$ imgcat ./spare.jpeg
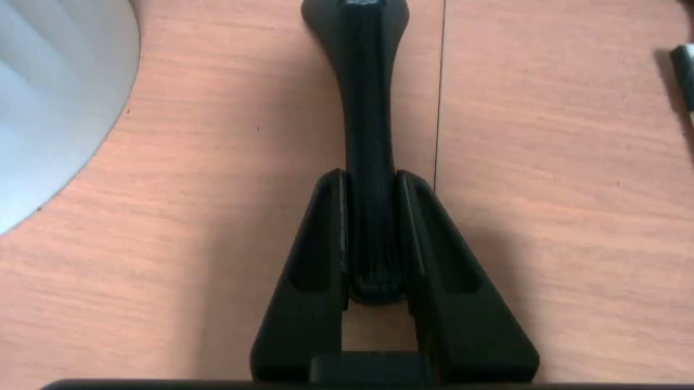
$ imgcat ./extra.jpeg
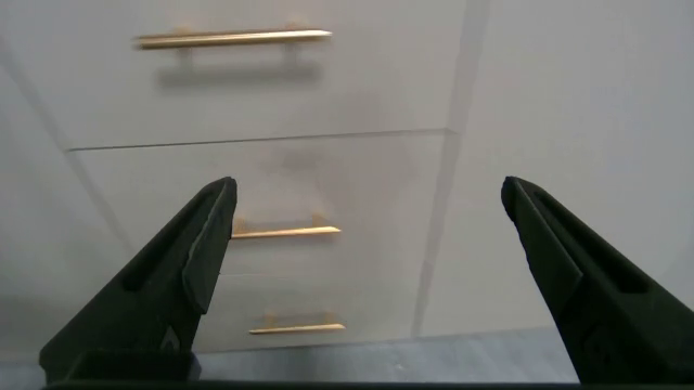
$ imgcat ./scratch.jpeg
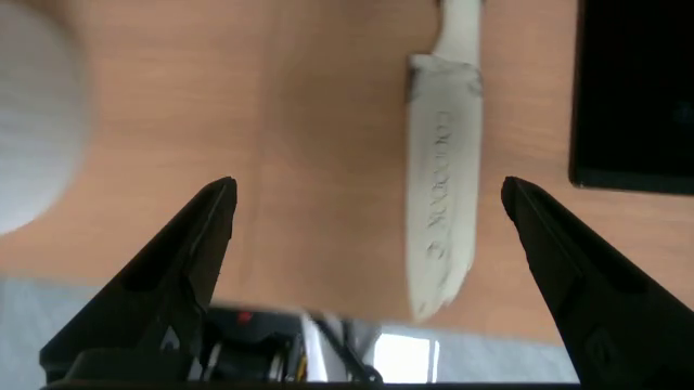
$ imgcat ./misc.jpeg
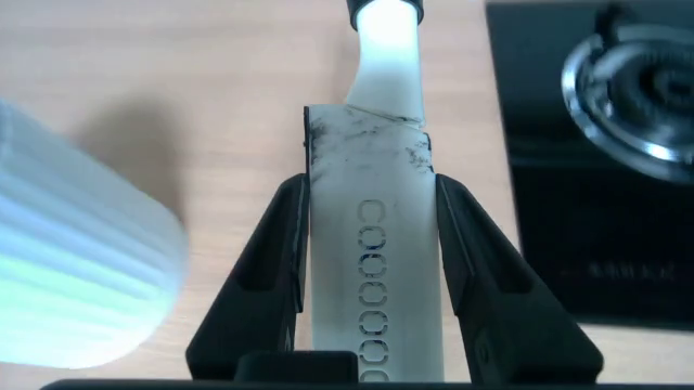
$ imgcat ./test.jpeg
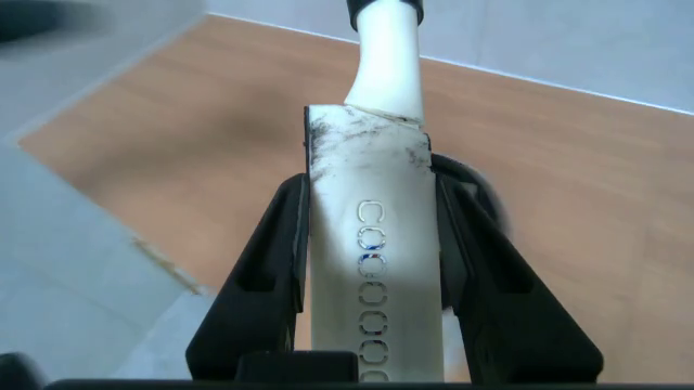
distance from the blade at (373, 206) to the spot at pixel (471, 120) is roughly 53.9 centimetres
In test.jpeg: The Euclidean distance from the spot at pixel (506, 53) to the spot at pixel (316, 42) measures 43.5 centimetres.
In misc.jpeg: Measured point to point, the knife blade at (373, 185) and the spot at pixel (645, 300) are 31.0 centimetres apart.
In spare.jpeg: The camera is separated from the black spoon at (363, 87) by 13.8 centimetres.
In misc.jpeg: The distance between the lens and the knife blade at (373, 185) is 13.0 centimetres.
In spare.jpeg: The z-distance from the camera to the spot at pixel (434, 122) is 15.9 centimetres.
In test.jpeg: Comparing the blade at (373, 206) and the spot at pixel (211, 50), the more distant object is the spot at pixel (211, 50).
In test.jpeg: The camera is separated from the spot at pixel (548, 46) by 55.4 centimetres.
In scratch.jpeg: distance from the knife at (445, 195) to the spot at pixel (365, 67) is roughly 9.8 centimetres
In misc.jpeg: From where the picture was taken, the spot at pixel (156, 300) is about 31.1 centimetres away.
